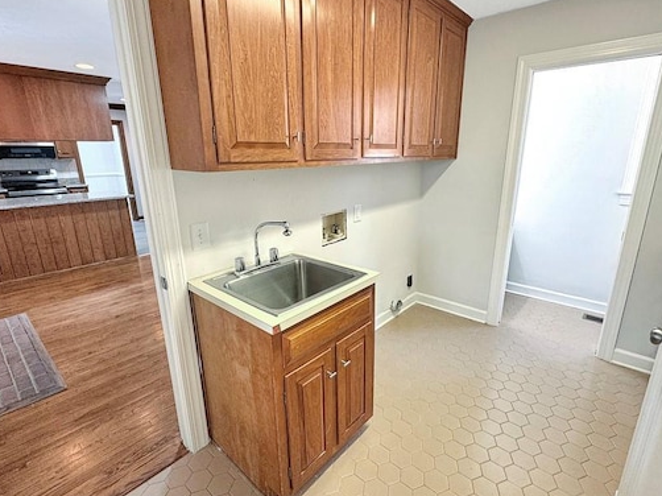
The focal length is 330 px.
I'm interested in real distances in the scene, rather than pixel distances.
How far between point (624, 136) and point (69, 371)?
15.2 ft

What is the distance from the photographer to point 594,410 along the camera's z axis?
1.93m

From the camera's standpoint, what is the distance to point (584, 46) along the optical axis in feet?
6.59

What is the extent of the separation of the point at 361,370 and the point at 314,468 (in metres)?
0.47

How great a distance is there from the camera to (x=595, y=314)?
2974 mm

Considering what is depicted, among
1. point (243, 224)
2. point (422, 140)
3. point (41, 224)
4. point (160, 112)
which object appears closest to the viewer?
point (160, 112)

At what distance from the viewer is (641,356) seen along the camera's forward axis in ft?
7.34

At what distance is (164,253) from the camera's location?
4.75 feet

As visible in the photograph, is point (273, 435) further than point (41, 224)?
No

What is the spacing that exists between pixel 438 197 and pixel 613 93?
64.0 inches

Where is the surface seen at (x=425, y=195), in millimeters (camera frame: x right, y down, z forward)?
(863, -474, 2985)

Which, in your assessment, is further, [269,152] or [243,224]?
[243,224]

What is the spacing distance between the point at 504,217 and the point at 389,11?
1.67m

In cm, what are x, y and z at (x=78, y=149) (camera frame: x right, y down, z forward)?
(-373, -146, 506)

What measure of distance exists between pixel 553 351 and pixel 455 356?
0.76 metres

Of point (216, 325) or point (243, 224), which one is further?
point (243, 224)

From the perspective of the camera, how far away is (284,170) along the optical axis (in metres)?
1.88

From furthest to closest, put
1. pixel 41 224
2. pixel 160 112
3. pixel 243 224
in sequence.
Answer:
1. pixel 41 224
2. pixel 243 224
3. pixel 160 112

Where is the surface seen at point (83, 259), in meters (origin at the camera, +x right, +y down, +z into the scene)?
(-3.25, 0.14, 4.52)

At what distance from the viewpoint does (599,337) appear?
2594mm

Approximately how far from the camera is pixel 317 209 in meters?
2.13

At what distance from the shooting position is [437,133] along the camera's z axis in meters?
2.38

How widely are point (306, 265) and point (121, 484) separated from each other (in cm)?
135
